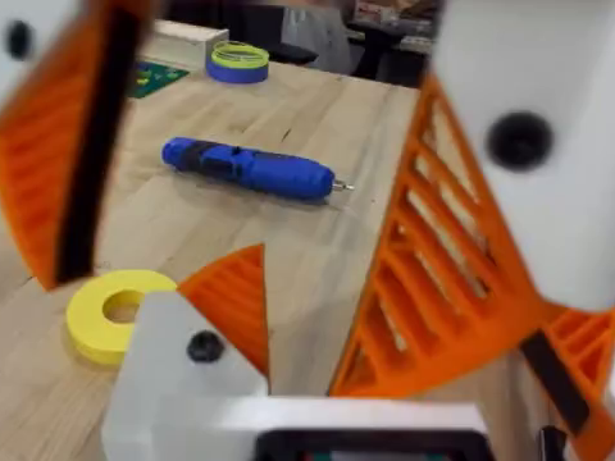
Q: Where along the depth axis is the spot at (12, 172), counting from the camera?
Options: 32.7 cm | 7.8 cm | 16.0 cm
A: 16.0 cm
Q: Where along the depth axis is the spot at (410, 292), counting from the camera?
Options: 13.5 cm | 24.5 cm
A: 13.5 cm
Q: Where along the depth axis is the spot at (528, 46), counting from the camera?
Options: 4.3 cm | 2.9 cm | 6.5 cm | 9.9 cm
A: 9.9 cm
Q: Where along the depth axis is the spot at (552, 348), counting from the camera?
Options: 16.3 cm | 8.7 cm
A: 16.3 cm
